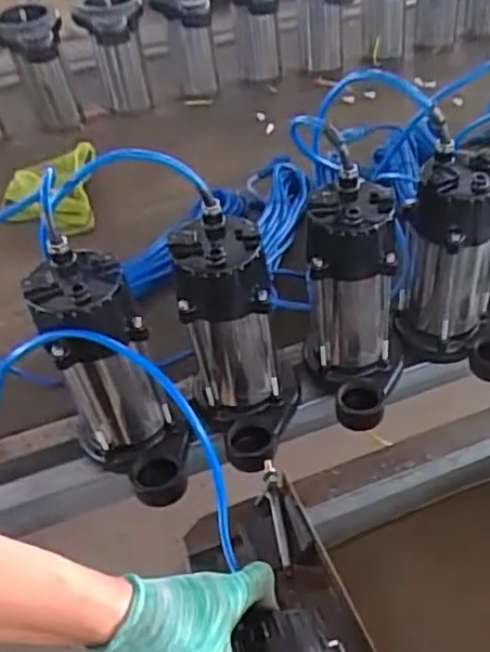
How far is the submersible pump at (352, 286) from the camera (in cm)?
73.8
